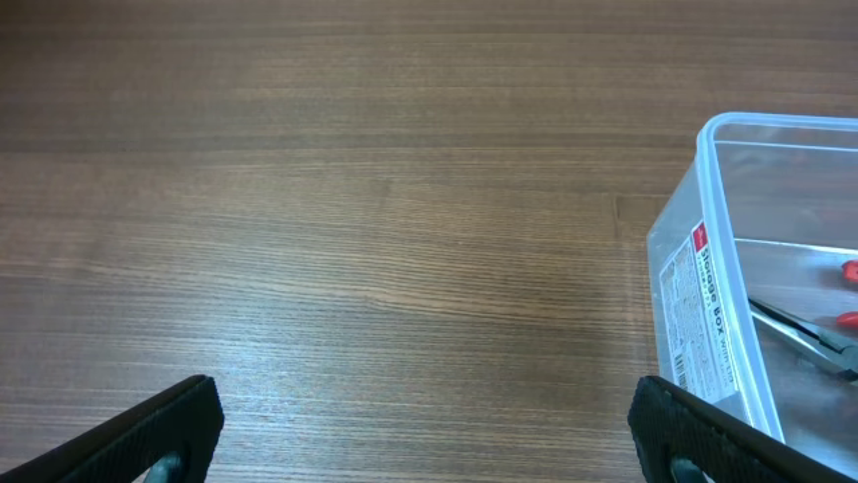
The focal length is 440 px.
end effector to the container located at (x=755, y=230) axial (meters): 0.186
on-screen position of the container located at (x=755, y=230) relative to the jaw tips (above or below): above
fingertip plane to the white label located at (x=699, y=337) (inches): 3.5
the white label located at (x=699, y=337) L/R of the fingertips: right
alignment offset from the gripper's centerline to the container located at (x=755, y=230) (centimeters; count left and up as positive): (-21.3, -4.3)
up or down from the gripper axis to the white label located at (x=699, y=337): down
